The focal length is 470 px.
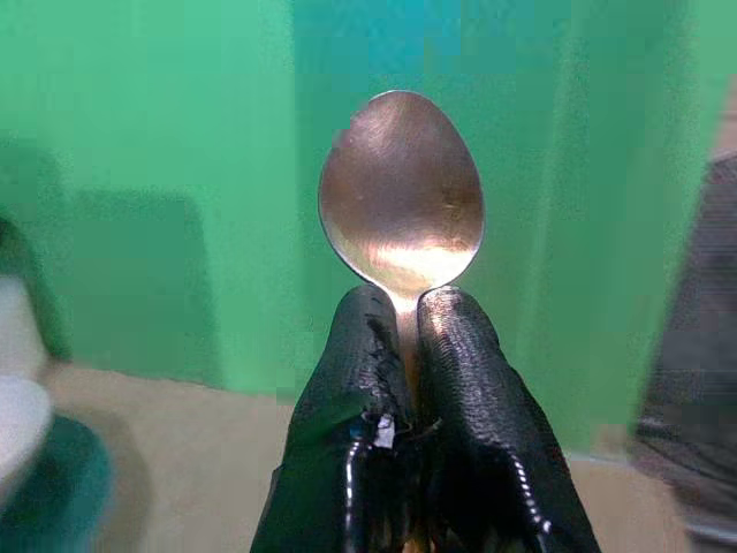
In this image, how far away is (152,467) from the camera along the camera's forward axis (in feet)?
1.17

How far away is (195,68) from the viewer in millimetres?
337

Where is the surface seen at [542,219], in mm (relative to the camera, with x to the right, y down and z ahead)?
(118, -35, 316)

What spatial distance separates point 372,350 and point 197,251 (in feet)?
1.19

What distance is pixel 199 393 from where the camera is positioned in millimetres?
437

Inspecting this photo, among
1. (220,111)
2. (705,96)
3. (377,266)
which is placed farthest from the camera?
(220,111)

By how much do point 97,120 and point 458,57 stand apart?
285 mm

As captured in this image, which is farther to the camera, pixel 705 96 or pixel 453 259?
pixel 705 96

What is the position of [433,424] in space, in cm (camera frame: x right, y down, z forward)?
(0.9, 2.2, 6.6)

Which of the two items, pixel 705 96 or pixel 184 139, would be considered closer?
pixel 705 96

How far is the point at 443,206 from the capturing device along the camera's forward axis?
11.4 cm

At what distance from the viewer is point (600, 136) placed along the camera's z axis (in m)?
0.29

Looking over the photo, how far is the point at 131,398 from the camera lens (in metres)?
0.43

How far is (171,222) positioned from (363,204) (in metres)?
0.33

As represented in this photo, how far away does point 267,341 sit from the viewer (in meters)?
0.42

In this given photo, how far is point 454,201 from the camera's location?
11.4 cm

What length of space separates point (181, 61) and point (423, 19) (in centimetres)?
17.7

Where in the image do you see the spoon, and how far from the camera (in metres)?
(401,191), 0.113 metres
